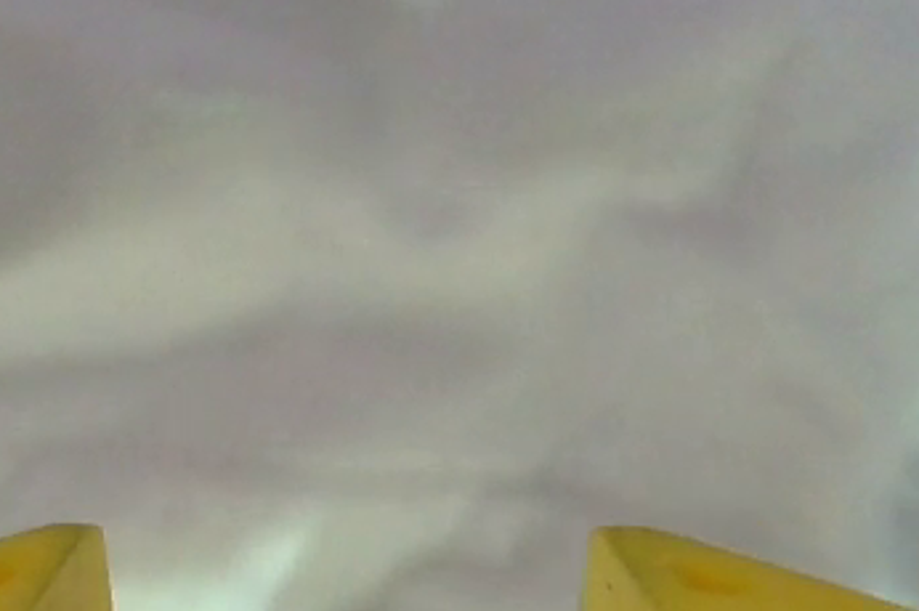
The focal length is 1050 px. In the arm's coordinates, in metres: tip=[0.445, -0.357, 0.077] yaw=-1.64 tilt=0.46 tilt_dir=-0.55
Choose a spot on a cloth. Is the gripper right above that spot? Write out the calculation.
Cloth: at (495, 54)
Spot straight below the gripper: (260, 356)
Offset right in the image ≈ 0.034 m
Offset up in the image ≈ 0.042 m
Image right, in the arm's axes = (cos(yaw), sin(yaw)) = (cos(-1.64), sin(-1.64)) = (-0.069, -0.998)
Image up, in the arm's axes = (-sin(yaw), cos(yaw)) = (0.998, -0.069)
Move = offset right × image right + offset up × image up = 0.034 × (-0.069, -0.998) + 0.042 × (0.998, -0.069) = (0.040, -0.037) m
Goal = tip + move = (0.445, -0.357) + (0.040, -0.037) = (0.485, -0.394) m
Distance to move = √(0.040² + (-0.037)²) = 0.054 m
Lined up (within 0.02 m)? 0.054 ≥ 0.02, so no
